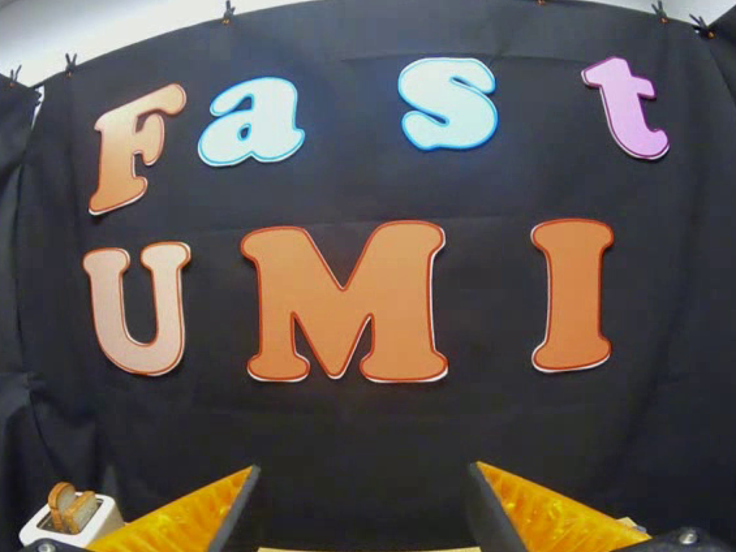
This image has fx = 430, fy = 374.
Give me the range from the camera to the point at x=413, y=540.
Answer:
Its depth is about 70.1 cm.
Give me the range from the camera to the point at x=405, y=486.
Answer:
Its depth is about 71.4 cm.
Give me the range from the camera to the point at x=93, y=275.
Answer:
Its depth is about 82.2 cm.
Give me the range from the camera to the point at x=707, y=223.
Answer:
Its depth is about 68.7 cm.
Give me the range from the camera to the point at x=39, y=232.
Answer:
Its depth is about 84.3 cm.
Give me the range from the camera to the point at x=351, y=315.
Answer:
Its depth is about 74.0 cm.
